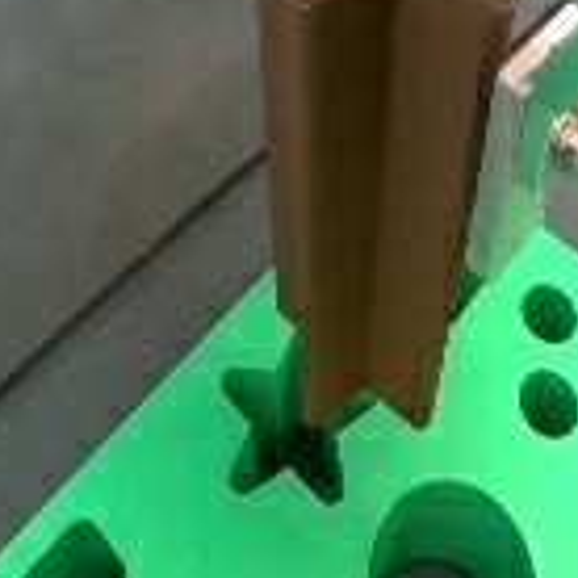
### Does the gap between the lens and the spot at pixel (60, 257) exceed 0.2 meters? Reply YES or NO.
YES.

